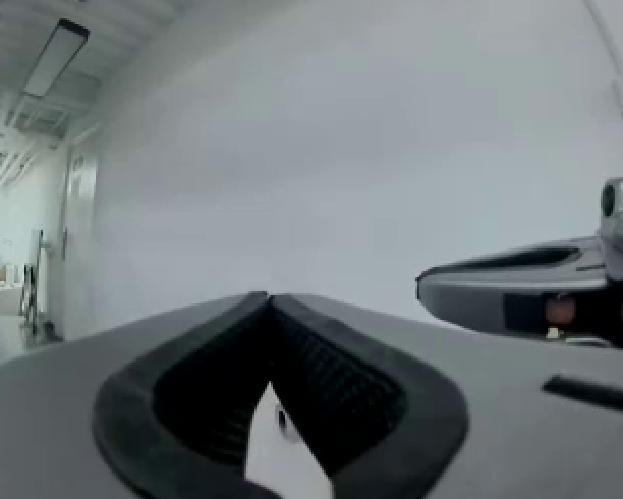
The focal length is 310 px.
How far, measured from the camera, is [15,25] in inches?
49.34

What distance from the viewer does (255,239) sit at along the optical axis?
123.0 centimetres

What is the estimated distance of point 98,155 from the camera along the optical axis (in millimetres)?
2182

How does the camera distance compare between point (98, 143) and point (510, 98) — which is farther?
point (98, 143)

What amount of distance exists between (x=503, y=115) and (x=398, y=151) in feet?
1.073

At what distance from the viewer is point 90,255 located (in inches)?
85.74

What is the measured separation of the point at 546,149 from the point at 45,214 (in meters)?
4.624

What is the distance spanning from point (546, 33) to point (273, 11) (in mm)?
1139

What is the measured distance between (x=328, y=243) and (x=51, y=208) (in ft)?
12.006

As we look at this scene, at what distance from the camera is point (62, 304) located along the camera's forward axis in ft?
8.542

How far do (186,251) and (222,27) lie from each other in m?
1.238

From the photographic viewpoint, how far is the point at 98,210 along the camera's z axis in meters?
2.106

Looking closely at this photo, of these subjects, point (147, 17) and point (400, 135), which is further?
point (147, 17)

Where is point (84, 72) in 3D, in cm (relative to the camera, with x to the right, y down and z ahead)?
(-215.0, -154.9, 209.0)

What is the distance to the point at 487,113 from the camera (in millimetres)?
772

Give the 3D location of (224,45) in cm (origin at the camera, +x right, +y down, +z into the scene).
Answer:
(-44.2, -104.7, 132.2)

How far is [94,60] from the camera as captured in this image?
193.2 cm

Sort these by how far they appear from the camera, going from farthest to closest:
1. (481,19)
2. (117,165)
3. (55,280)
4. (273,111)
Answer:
(55,280)
(117,165)
(273,111)
(481,19)

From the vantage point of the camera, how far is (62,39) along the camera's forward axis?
3.931 feet

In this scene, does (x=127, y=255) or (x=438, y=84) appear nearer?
(x=438, y=84)

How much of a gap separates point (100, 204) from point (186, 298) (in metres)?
1.326

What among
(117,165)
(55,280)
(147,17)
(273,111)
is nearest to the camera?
(273,111)

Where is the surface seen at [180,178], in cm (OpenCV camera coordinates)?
(-69.3, -35.2, 150.9)
